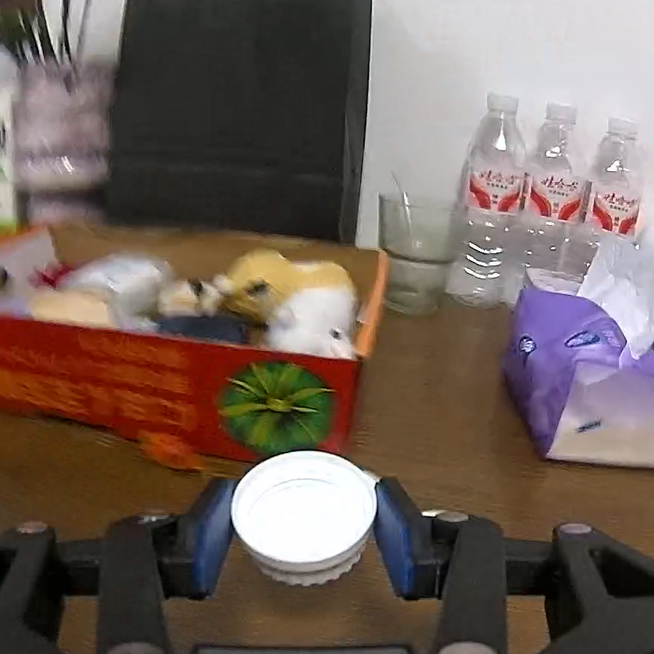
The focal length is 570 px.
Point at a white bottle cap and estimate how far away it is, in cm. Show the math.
Pixel: (304, 507)
Opposite edges: (236, 491), (366, 540)
Span in pixels = sqrt((366 - 236)**2 + (540 - 491)**2) = 139 px
Actual span ~ 3.2 cm
Depth = focal length * actual span / span in pixels = 570 * 3.2 / 139 = 13.1 cm
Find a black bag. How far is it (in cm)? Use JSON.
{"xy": [241, 81], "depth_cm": 47.6}
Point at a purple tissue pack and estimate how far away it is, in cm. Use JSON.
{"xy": [596, 404], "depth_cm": 29.4}
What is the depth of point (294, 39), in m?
0.448
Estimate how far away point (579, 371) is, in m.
0.289
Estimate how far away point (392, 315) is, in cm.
52.1
